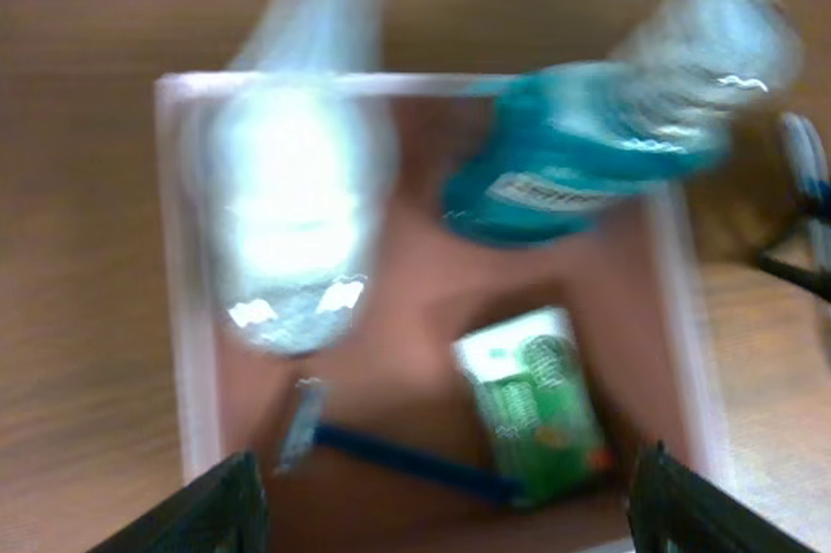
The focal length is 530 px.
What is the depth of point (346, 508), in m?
0.258
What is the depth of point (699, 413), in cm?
22.6
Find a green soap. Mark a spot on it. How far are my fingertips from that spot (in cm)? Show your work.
Where the fingertips would meet: pixel (446, 476), depth ≈ 9.5 cm
Green soap: pixel (517, 357), depth ≈ 26.6 cm
Forward = object depth − fingertip depth = 26.6 − 9.5 = 17.1 cm
Right of the fingertips ≈ 3.4 cm
Down from the fingertips ≈ 0.0 cm
Straight-line distance = √(forward² + right² + down²) = √(17.1² + 3.4² + 0.0²) = 17.4 cm
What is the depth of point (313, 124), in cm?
12.6
